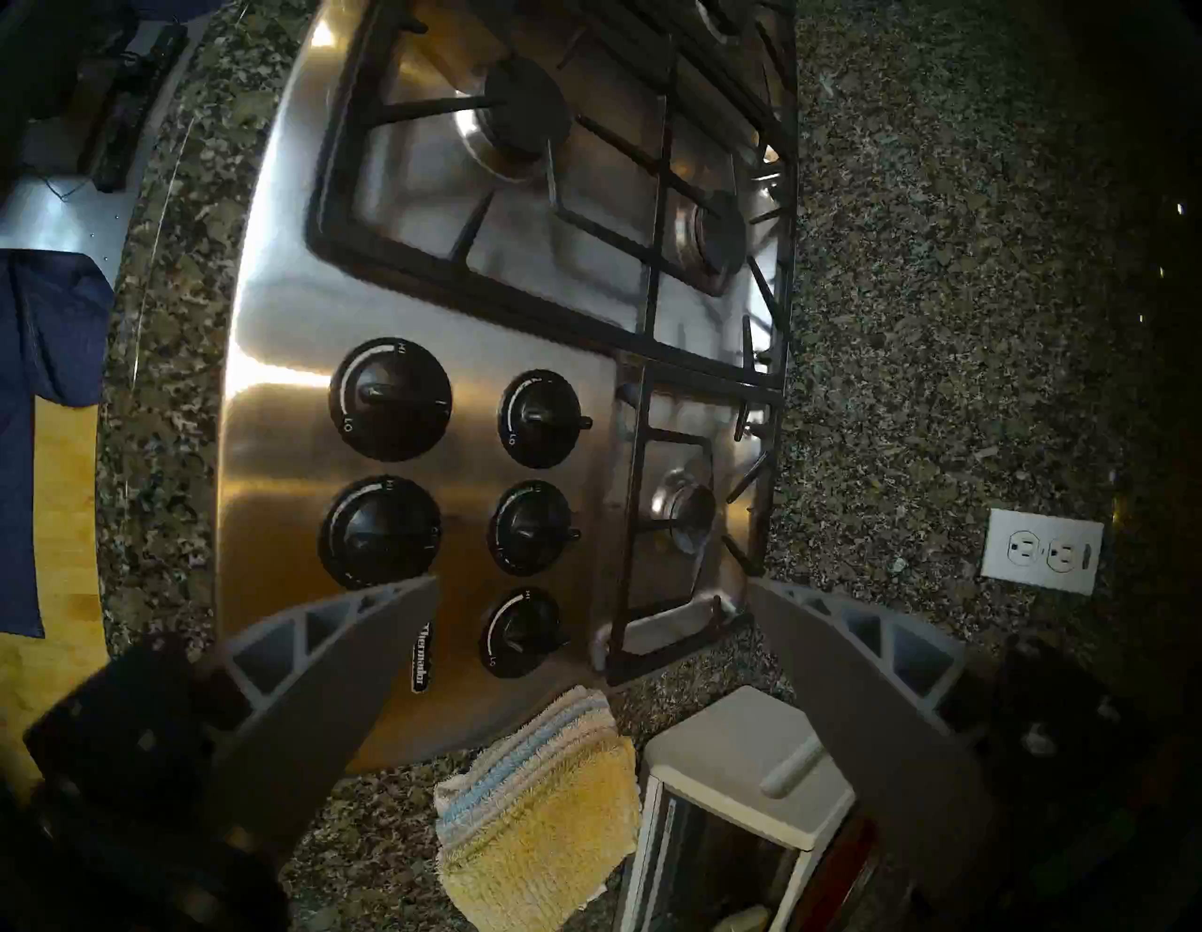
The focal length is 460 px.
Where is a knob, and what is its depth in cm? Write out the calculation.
Pixel: (392, 398)
Edges: (390, 337), (390, 462)
Apparent span = 462 - 337 = 125 px
Real span ≈ 6.8 cm
Depth = focal length · real span / apparent span = 460 · 6.8 / 125 = 25.0 cm
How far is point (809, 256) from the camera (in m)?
0.556
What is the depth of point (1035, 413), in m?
0.374
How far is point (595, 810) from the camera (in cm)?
28.3
